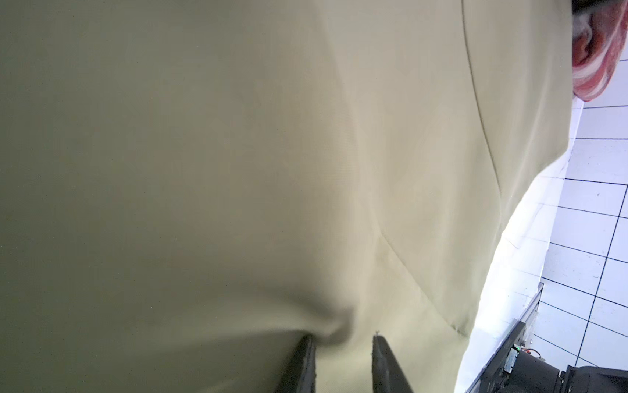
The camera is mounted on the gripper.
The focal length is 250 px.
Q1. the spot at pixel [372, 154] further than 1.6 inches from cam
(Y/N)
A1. Y

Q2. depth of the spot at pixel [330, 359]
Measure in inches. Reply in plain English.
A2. I'd say 4.0 inches.

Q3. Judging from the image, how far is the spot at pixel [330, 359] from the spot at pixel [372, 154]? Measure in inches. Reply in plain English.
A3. Around 3.2 inches, point to point.

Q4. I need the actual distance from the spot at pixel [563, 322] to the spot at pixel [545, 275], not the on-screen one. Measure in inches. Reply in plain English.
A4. 4.0 inches

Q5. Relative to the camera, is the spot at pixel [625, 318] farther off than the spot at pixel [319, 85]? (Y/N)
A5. Y

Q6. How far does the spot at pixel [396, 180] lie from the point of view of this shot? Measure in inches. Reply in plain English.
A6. I'd estimate 4.0 inches.

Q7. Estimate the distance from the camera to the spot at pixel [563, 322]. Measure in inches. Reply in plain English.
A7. The spot at pixel [563, 322] sits about 20.7 inches away.

